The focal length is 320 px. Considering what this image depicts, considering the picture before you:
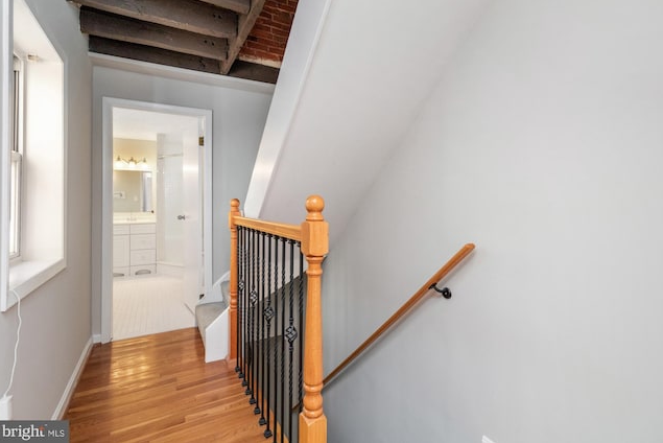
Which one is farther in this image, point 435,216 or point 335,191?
point 335,191

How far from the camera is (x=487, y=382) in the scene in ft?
4.75

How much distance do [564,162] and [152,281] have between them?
522cm

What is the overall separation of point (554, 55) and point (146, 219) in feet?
20.5

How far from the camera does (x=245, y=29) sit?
215 cm

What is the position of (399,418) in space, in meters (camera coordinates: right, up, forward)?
(0.43, -1.25, 2.03)

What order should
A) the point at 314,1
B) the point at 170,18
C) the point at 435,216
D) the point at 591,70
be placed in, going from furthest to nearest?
1. the point at 170,18
2. the point at 435,216
3. the point at 314,1
4. the point at 591,70

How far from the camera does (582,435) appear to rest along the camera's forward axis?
1111 millimetres

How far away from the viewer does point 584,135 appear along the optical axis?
1.09 metres

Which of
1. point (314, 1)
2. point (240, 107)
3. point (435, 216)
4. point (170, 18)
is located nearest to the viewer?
point (314, 1)

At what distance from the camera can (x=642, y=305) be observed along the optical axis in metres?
0.95

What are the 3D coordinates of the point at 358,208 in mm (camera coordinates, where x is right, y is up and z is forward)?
(207, 99, 2418)

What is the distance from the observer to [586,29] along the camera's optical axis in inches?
42.7

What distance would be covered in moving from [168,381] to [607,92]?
261 cm

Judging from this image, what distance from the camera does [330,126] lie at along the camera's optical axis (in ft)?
5.86

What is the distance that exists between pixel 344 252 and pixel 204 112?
185cm

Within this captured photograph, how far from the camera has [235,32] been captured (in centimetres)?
228

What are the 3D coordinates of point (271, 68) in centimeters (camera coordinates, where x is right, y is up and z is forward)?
(-58, 149, 310)

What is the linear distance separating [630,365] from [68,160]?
2676 mm

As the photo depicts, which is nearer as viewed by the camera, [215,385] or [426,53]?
[426,53]

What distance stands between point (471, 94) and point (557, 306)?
999mm

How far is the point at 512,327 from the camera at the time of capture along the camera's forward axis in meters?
1.34

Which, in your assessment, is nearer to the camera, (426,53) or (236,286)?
(426,53)
